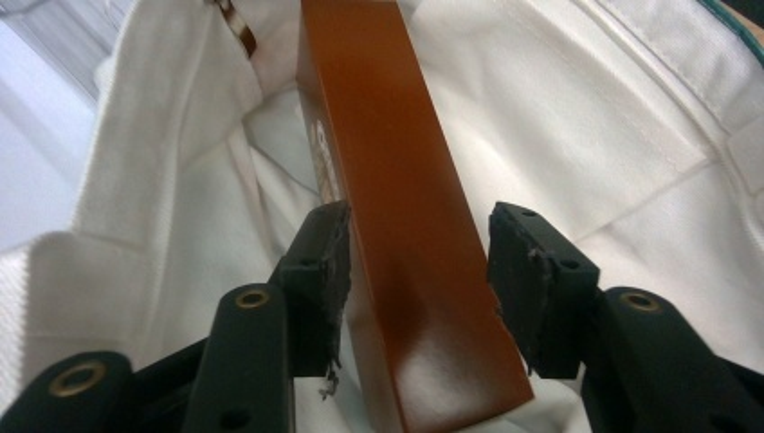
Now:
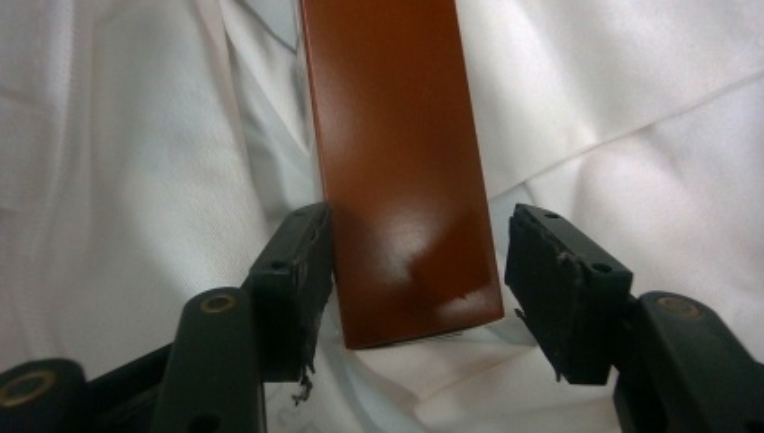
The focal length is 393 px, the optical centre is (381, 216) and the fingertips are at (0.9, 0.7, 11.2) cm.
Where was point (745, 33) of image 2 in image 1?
[656, 154]
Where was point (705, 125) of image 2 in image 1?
[650, 220]
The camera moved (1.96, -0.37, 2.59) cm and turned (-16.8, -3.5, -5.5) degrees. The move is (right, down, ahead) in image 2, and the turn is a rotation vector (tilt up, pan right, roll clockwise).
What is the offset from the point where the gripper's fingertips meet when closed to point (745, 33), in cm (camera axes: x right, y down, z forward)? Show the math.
Match in image 1: (656, 154)
Lens distortion: small
With the camera's turn undone = (656, 154) rotated by (16.8, 3.5, 5.5) degrees = (732, 53)
Shift in y = 53 - 33 = 20 px
Pixels from centre = 53 - 216 = -163 px
Depth = (focal length × move down - pixels from centre × move ahead) / shift = (393 × (-0.37) - (-163) × 2.59) / 20 = (-145.41 - (-422.17)) / 20 = 276.76 / 20 = 13.8 cm
Right of the camera = (x - centre x) × depth / focal length = (745 - 381) × 13.8 / 393 = 12.8 cm
Down from the camera = (y - centre y) × depth / focal length = (33 - 216) × 13.8 / 393 = -6.4 cm
From the fingertips = (right, down, depth) - fingertips = (12.8, -6.4, 13.8) - (0.9, 0.7, 11.2) = (11.9, -7.1, 2.6) cm
Between the fingers? no
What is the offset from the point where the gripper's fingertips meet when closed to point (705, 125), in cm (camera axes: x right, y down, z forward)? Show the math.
Match in image 1: (650, 220)
Lens distortion: small
With the camera's turn undone = (650, 220) rotated by (16.8, 3.5, 5.5) degrees = (700, 129)
Shift in x = 700 - 705 = -5 px, too small to triangulate
Estimated depth ≈ 14.6 cm
Right of the camera ≈ 12.2 cm
Down from the camera ≈ -3.4 cm
From the fingertips = (right, down, depth) - fingertips = (12.2, -3.4, 14.6) - (0.9, 0.7, 11.2) = (11.3, -4.1, 3.4) cm
Between the fingers? no
